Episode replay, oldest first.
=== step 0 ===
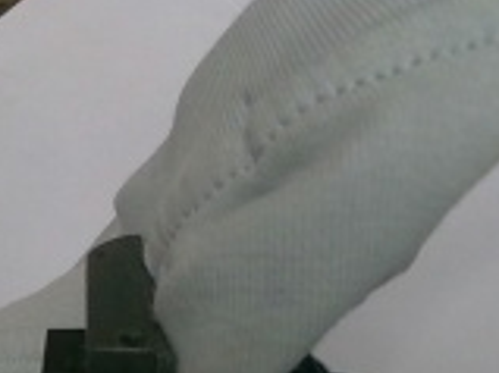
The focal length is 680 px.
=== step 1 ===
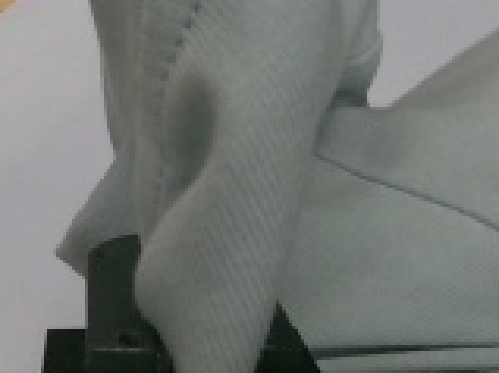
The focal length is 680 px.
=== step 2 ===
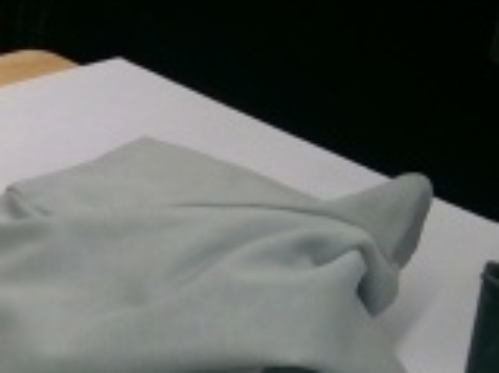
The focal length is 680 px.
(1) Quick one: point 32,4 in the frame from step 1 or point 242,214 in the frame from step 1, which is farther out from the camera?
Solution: Point 32,4 in the frame from step 1.
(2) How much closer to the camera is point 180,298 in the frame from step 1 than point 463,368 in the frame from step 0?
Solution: 0.266 metres.
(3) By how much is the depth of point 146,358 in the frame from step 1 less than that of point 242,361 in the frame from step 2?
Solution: 0.118 metres.
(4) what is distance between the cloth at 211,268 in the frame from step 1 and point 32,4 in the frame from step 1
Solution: Approximately 0.391 metres.
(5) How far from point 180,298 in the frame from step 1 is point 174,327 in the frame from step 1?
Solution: Approximately 0.004 metres.
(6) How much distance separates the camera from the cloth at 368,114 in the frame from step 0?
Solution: Approximately 0.079 metres.
